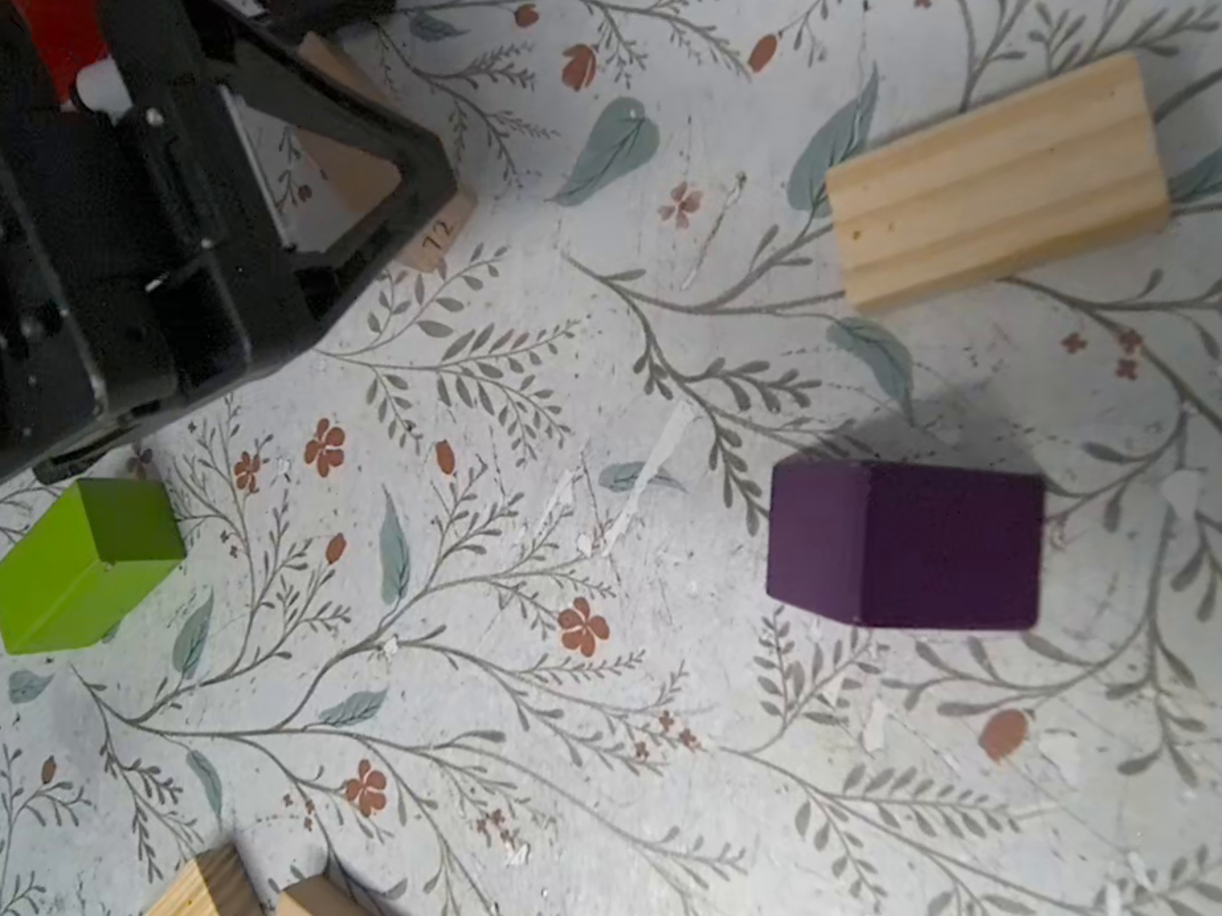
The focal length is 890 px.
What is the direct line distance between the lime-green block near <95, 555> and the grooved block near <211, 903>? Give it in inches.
~4.2 in
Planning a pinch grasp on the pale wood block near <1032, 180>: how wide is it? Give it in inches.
~1.2 in
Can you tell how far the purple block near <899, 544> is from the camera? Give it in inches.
~6.6 in
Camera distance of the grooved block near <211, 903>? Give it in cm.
~27.1 cm
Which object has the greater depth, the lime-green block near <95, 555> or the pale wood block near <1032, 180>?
The lime-green block
